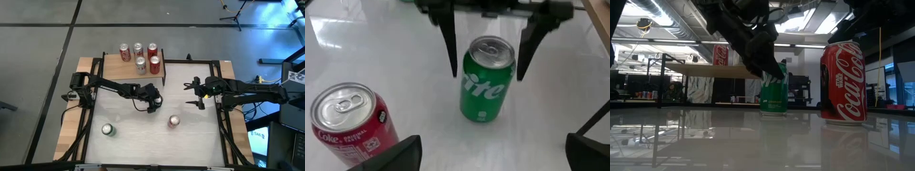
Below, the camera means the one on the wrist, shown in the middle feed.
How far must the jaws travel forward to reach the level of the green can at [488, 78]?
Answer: 6.1 in forward.
